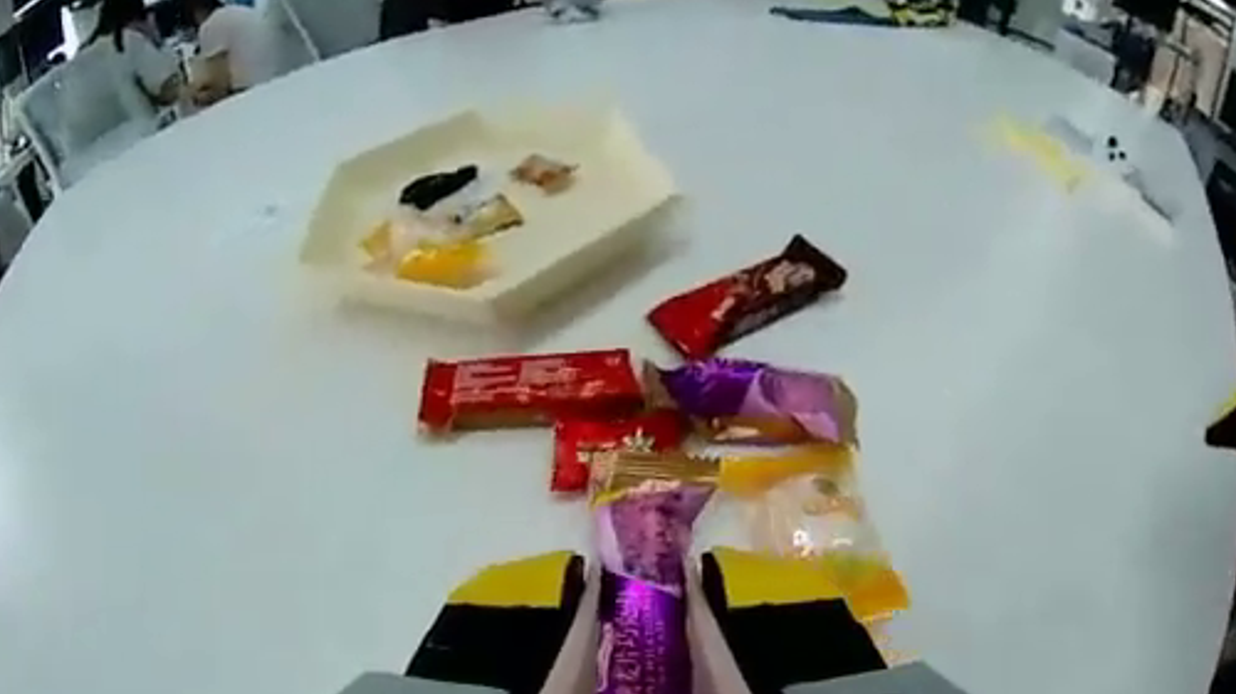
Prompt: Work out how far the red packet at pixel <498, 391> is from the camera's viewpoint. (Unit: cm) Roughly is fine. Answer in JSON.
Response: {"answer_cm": 19}

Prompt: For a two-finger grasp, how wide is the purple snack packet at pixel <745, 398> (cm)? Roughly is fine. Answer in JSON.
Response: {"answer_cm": 3}

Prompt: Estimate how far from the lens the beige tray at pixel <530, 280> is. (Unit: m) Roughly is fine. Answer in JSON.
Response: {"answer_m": 0.21}

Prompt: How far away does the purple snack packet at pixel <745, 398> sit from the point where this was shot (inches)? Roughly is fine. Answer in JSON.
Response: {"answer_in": 7}

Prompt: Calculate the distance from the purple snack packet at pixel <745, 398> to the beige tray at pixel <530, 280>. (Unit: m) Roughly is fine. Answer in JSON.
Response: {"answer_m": 0.10}

